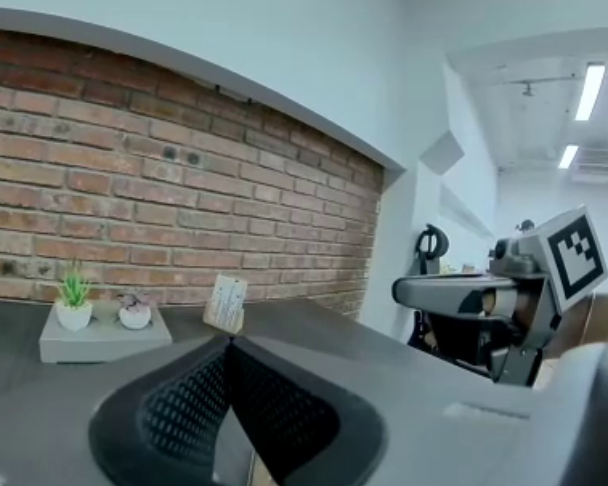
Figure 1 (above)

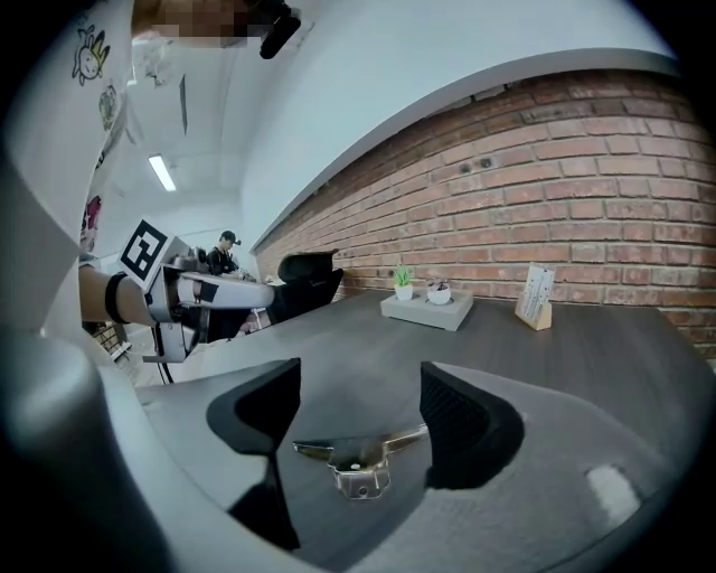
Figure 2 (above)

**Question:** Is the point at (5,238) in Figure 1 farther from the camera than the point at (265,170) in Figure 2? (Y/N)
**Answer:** N

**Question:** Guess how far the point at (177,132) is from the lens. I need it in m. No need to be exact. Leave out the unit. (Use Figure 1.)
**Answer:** 0.55

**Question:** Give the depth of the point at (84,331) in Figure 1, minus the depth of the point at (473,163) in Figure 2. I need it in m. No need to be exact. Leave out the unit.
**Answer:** -0.11

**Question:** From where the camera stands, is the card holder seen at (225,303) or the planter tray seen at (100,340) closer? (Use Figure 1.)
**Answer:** planter tray

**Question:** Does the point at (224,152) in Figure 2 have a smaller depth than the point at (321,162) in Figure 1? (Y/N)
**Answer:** N

